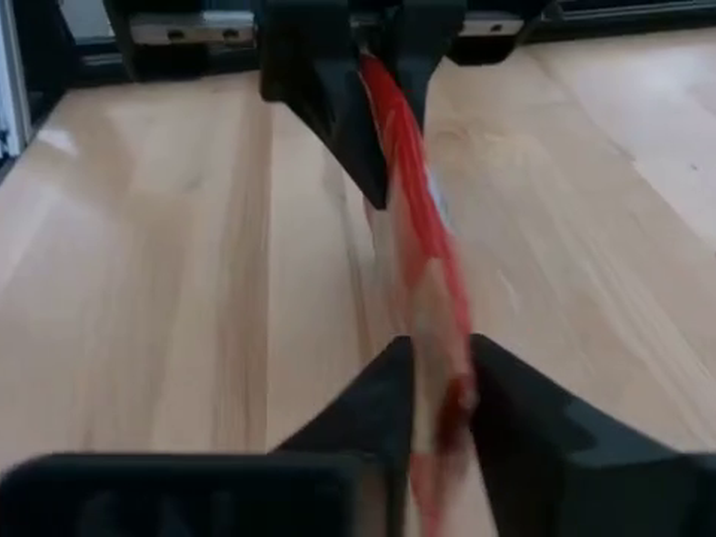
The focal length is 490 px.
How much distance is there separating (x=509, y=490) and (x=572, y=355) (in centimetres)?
14.2

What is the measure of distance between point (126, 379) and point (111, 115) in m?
0.263

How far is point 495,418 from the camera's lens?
7.9 centimetres

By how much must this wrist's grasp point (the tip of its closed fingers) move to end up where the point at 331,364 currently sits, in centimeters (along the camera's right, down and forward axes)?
(-2.8, 2.2, 9.9)

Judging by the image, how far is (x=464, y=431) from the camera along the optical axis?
0.095 metres

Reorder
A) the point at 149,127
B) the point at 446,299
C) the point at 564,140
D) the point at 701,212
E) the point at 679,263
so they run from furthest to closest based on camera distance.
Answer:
1. the point at 149,127
2. the point at 564,140
3. the point at 701,212
4. the point at 679,263
5. the point at 446,299

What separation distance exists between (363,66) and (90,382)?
173mm

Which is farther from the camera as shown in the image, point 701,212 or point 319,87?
point 701,212

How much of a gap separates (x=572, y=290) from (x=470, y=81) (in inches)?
9.12

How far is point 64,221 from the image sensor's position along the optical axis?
29.5cm

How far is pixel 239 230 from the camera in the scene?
27.6 cm

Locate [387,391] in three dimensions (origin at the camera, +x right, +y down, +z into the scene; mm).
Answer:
(5, 19, 75)

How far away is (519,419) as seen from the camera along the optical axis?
69 mm

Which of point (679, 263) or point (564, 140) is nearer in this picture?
point (679, 263)

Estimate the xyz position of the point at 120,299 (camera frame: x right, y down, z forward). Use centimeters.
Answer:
(-11.7, 1.5, 24.6)

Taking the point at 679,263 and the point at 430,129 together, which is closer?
the point at 679,263

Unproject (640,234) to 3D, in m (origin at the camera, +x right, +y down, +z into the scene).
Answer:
(0.150, -0.018, 0.248)

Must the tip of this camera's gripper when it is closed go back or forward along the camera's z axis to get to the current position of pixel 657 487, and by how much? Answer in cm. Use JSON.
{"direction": "back", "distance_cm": 6.9}

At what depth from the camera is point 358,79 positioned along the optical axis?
0.568 ft

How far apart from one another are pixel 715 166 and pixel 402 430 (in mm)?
319

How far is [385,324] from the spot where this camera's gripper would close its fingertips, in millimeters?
112

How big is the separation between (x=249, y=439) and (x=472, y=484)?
8.4cm

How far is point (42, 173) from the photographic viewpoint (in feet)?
1.099

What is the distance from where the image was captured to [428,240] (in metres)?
0.115

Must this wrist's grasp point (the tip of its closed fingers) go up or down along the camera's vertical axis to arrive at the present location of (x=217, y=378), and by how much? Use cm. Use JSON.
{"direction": "down", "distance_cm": 2.7}

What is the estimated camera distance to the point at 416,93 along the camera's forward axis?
0.578 ft

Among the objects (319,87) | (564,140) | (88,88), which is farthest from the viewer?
(88,88)
